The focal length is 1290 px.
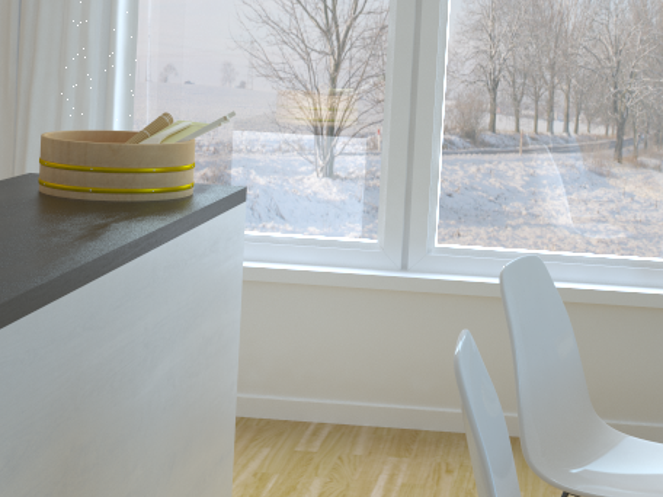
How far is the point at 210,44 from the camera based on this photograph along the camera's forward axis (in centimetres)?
464

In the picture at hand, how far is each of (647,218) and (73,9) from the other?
2.13 m

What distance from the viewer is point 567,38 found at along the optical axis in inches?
174

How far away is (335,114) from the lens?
15.1 ft

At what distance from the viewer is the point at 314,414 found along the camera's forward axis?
4.68 meters

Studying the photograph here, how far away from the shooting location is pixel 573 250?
14.9 ft

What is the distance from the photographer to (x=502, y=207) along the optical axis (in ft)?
14.9

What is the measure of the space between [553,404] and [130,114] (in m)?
2.21

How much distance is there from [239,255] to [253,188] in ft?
3.93

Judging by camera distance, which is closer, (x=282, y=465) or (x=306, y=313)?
(x=282, y=465)

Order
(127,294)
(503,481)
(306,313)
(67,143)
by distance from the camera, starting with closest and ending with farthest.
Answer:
(503,481)
(127,294)
(67,143)
(306,313)

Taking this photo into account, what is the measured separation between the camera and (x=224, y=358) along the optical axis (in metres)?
3.46

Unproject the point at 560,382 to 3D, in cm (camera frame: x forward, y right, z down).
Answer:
(299, 53, 31)

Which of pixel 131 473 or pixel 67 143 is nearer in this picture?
pixel 131 473

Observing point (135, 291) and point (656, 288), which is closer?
point (135, 291)

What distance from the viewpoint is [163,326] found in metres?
2.89

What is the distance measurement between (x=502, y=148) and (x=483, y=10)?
49 centimetres

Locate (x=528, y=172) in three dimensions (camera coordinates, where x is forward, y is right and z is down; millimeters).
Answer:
(4517, 694, -266)

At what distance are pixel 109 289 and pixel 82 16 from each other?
7.29ft

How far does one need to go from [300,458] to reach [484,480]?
2.37 meters

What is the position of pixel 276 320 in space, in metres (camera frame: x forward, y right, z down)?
(4.66, -0.19, 0.25)

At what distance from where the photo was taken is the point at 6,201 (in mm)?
3090

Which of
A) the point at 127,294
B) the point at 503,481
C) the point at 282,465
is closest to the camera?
the point at 503,481
